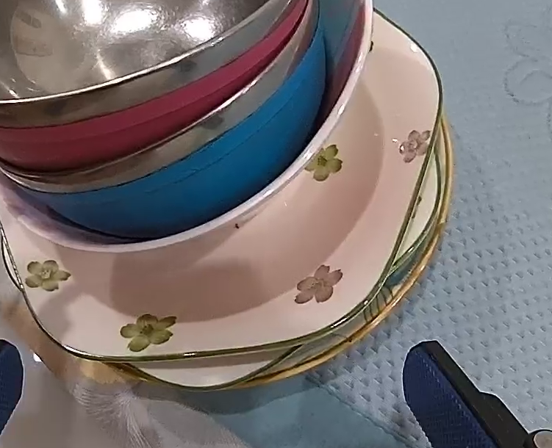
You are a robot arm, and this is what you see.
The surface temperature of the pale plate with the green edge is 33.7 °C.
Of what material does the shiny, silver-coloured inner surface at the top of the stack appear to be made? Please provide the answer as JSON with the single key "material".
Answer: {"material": "metal"}
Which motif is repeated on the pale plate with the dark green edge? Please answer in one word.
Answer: Flowers
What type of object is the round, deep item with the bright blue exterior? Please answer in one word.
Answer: Bowl
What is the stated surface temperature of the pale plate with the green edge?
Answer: The stated surface temperature of the plate is 33.7 °C.
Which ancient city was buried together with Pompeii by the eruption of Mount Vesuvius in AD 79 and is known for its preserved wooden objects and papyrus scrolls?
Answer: The city was Herculaneum.
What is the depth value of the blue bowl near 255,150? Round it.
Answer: Roughly 11 centimetres from the viewpoint.
